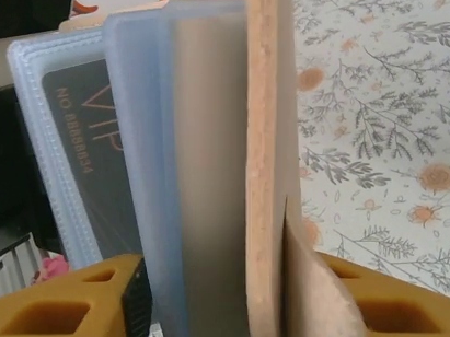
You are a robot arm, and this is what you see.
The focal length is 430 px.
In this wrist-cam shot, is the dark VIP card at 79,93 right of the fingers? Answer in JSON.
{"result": false}

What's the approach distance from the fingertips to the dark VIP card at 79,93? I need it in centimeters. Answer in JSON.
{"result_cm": 3.8}

